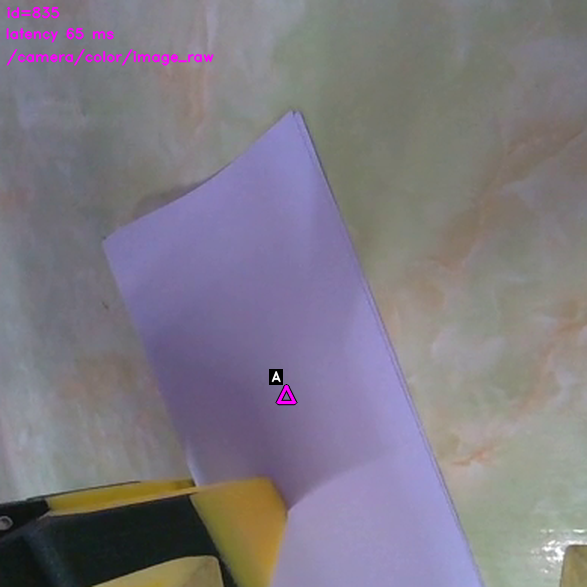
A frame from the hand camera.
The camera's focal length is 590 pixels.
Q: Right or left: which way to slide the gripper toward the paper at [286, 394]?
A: Left
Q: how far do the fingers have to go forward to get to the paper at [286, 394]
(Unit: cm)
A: 9.2 centimetres
